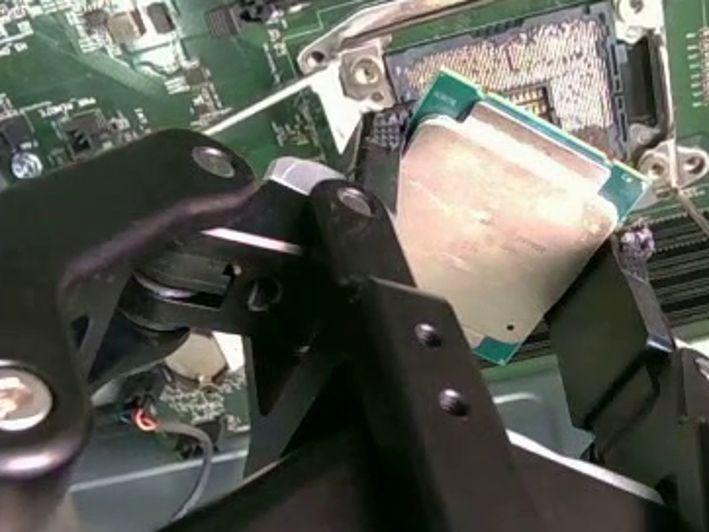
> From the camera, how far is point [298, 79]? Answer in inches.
7.4
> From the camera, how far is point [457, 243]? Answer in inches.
5.8
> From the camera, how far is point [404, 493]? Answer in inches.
2.9
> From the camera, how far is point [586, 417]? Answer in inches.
5.2
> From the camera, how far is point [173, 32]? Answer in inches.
8.0
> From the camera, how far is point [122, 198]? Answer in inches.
3.7
